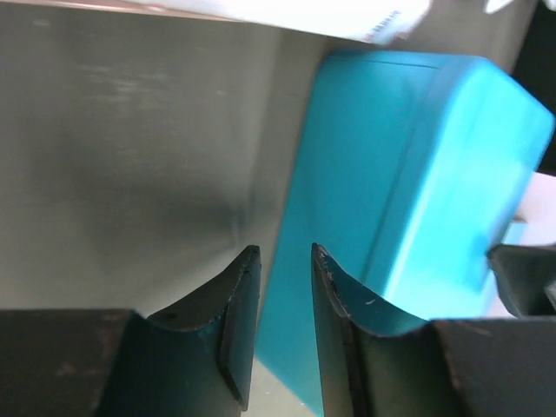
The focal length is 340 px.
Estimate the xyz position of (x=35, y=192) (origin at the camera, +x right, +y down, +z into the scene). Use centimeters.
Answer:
(-6.8, -0.5, 9.2)

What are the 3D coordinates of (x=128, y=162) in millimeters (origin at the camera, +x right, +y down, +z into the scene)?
(-49, -15, 107)

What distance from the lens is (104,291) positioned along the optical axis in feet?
0.385

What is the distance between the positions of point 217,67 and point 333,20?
42 millimetres

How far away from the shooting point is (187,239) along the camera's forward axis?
0.442 ft

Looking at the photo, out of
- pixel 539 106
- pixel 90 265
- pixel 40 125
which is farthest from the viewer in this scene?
pixel 539 106

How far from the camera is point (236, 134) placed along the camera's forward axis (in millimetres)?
134

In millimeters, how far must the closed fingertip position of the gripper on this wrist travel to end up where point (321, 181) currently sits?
37

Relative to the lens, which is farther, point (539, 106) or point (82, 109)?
point (539, 106)

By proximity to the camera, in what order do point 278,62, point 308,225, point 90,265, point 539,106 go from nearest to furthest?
point 90,265, point 278,62, point 308,225, point 539,106

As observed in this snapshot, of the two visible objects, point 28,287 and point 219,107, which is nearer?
point 28,287

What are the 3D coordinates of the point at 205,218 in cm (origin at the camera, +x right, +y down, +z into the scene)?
(-3.1, 0.4, 13.8)

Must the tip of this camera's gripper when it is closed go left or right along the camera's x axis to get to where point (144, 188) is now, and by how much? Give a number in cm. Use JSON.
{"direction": "left", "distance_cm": 4.8}

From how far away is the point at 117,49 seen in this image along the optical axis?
94mm

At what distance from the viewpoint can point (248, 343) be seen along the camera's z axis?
105mm

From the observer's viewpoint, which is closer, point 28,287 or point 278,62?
point 28,287

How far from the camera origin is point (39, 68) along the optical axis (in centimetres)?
8.4

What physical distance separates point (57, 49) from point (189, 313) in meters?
0.074

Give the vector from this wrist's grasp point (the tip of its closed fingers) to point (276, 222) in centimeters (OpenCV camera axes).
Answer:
(-0.4, -1.2, 2.2)

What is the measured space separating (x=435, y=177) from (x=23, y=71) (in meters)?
0.132

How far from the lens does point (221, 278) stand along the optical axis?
0.103 metres

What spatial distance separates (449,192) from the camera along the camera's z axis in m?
0.144

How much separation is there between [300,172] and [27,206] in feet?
0.351

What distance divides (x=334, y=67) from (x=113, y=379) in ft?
0.474

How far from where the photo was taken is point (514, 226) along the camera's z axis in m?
0.568

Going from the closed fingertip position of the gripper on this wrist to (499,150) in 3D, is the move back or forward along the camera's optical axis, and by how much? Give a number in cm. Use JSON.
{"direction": "forward", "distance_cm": 2.1}

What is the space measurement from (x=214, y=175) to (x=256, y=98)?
3.5 centimetres
